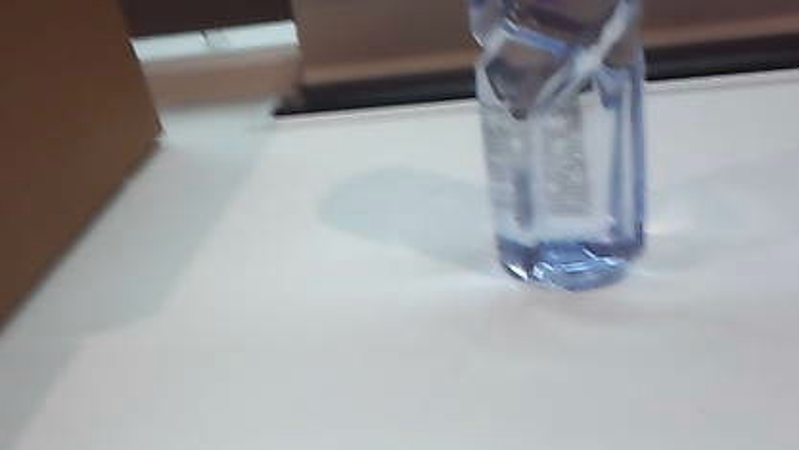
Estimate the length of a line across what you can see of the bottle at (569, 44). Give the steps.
Actual size ≈ 5.7 cm
Edges: (479, 46), (640, 43)
Apparent size = √((640 − 479)² + (46 − 43)²) = 161 px
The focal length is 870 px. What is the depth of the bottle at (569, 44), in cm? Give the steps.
Distance from the camera = focal length × actual size ÷ apparent size = 870 × 5.7 ÷ 161 = 30.8 cm
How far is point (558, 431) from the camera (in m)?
0.29
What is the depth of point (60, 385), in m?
0.37
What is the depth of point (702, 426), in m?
0.28
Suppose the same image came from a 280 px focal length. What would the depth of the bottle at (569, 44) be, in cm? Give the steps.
Distance from the camera = focal length × actual size ÷ apparent size = 280 × 5.7 ÷ 161 = 9.9 cm
